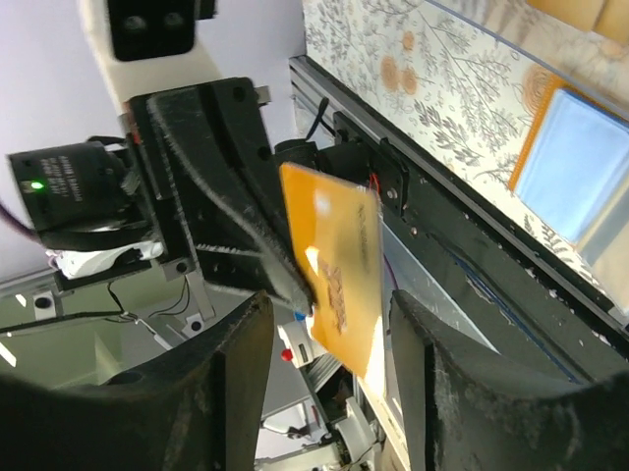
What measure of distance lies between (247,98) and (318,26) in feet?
1.526

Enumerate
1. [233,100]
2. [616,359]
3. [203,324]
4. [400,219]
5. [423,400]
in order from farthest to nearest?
[203,324] → [400,219] → [616,359] → [233,100] → [423,400]

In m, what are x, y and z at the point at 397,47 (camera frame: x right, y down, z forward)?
(0.088, -0.198, 0.444)

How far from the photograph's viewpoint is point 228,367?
0.085 m

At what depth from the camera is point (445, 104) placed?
398 millimetres

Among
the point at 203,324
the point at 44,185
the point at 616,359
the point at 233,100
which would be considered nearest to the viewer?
the point at 233,100

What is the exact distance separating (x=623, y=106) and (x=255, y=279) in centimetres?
23.5

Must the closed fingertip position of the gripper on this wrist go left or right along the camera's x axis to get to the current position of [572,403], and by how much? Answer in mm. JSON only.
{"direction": "right", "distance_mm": 19}

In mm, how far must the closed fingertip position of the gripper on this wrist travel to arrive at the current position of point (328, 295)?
20

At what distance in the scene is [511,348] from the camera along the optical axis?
16.19 inches

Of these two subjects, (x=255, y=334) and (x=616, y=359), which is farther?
(x=616, y=359)

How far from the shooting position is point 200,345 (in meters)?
0.093

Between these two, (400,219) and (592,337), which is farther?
(400,219)

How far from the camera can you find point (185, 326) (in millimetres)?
990

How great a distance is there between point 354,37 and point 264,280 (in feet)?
1.392

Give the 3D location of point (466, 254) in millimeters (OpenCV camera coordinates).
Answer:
(161, 20, 444)

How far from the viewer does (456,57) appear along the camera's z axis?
362 millimetres

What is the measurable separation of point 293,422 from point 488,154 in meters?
3.095

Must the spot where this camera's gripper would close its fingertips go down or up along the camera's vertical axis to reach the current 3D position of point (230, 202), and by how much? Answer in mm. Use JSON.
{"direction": "up", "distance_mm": 35}

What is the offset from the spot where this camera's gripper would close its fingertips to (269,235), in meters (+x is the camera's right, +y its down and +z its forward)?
(-0.026, -0.020, 0.040)

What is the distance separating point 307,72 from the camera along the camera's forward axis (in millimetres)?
718

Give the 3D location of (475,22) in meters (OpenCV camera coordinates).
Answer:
(0.127, -0.169, 0.330)

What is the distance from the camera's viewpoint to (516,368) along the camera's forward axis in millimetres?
75

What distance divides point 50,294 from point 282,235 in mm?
837

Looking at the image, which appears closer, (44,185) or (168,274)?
(168,274)

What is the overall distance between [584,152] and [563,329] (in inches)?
6.13

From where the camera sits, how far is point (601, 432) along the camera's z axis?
3.5 cm
